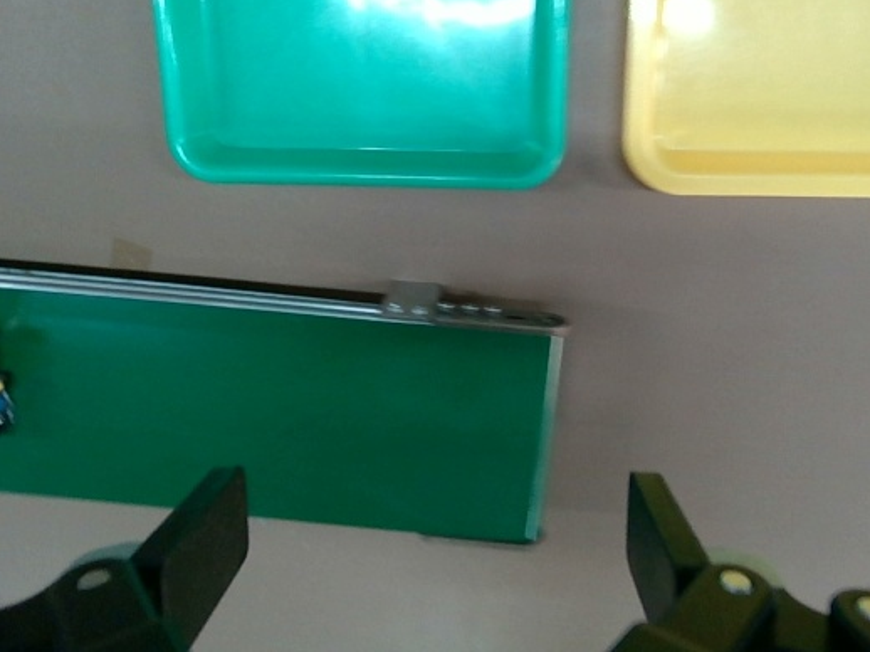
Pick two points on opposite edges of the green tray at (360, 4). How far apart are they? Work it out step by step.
True size ~ 25.2 cm
Edges: (155, 16), (568, 16)
Size in the image = 568 - 155 = 413 px
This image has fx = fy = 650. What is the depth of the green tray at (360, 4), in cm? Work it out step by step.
Depth = focal length * true size / size in the image = 650 * 25.2 / 413 = 39.7 cm
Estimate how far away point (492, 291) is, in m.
0.46
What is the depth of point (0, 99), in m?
0.44
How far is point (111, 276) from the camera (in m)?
0.47
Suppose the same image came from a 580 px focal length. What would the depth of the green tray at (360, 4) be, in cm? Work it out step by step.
Depth = focal length * true size / size in the image = 580 * 25.2 / 413 = 35.4 cm
